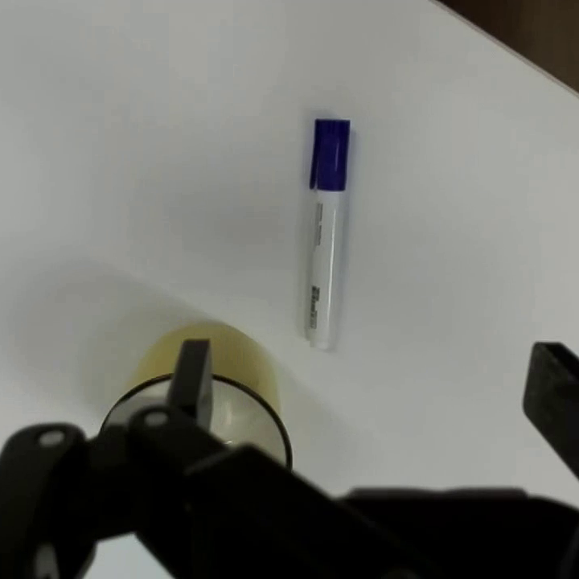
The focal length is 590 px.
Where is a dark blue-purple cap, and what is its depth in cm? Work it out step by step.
Location: (328, 174)
Endpoints: (327, 190), (332, 119)
Span in pixels = sqrt((332 - 327)^2 + (190 - 119)^2) = 71 px
Real span: about 3.7 cm
Distance from the camera = focal length * real span / span in pixels = 590 * 3.7 / 71 = 30.7 cm
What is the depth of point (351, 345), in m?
0.361
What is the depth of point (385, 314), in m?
0.354
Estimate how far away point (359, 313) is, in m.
0.355
